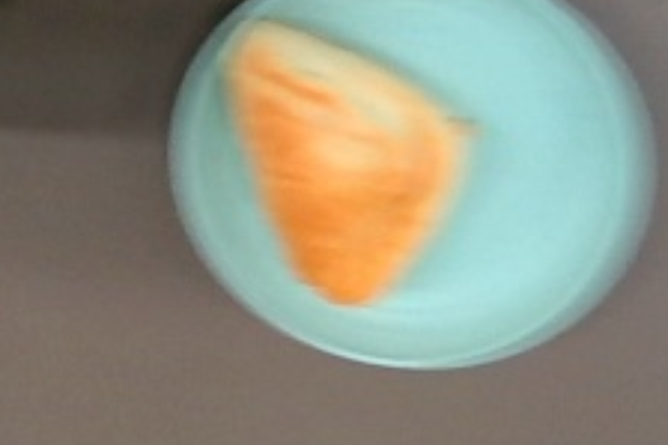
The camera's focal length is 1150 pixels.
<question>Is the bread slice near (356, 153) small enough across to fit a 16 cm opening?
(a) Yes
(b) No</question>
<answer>a</answer>
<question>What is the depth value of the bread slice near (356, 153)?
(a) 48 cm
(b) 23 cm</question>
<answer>a</answer>
